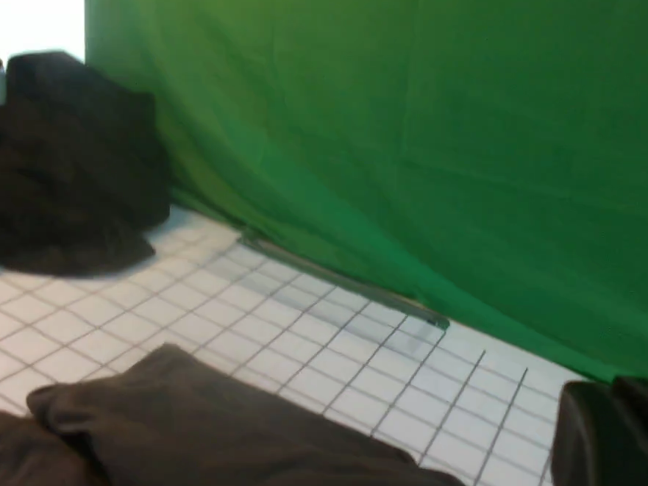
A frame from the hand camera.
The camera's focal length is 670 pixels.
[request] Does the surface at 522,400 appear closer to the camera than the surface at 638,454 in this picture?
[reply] No
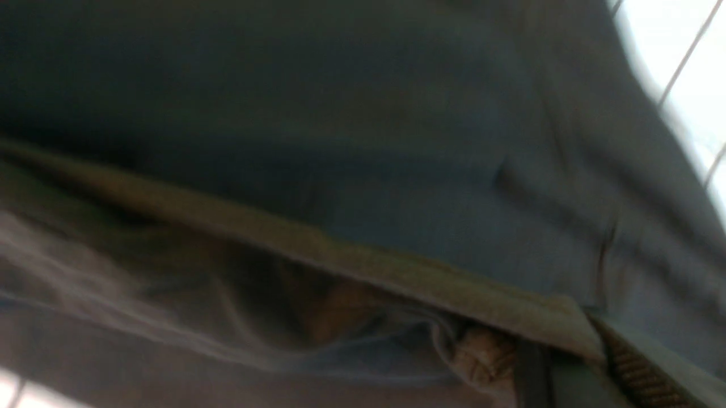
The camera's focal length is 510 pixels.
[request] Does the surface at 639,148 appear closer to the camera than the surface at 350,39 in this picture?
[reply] No
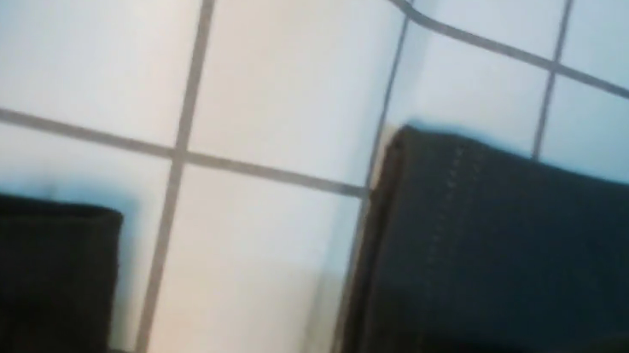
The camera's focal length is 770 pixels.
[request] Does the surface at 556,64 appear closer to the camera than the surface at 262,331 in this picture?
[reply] No
